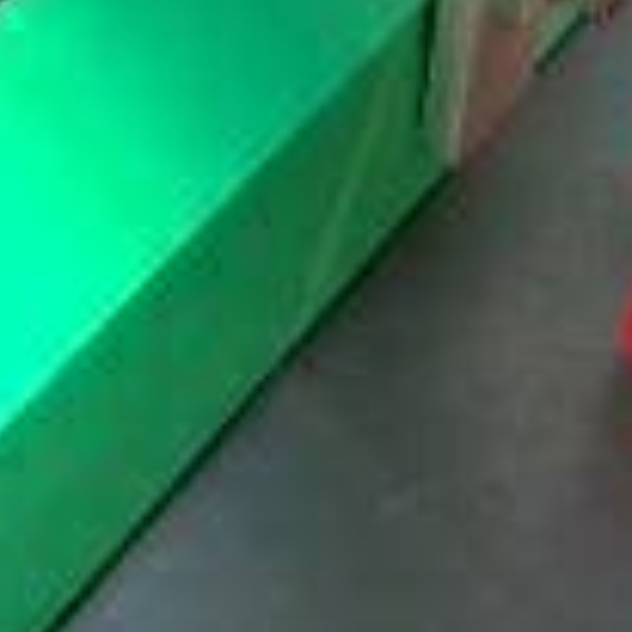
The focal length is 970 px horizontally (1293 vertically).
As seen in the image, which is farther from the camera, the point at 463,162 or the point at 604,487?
the point at 463,162

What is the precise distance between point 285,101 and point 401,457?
0.136 ft

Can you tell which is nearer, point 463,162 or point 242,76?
point 242,76

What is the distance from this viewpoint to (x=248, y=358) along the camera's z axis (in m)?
0.136

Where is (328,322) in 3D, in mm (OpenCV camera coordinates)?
(2, 0, 149)

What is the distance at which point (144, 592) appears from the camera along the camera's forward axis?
0.428ft

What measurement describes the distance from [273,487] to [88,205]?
3.9 cm

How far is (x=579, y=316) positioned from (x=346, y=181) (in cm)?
3.9

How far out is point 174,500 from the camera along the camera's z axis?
0.446ft

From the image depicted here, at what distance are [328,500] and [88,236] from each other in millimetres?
43

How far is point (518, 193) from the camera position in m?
0.160

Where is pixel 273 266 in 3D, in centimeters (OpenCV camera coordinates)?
(-0.6, -0.6, 14.5)

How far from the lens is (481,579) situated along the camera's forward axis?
13.2 centimetres

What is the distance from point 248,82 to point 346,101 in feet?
0.048

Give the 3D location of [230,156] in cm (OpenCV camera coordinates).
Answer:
(-1.1, -1.6, 12.7)

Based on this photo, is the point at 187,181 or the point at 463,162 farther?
the point at 463,162

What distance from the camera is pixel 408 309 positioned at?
150 mm

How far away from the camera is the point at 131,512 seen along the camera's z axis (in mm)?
128

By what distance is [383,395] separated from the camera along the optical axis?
0.144 metres

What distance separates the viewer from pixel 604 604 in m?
0.131

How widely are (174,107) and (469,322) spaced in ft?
0.170
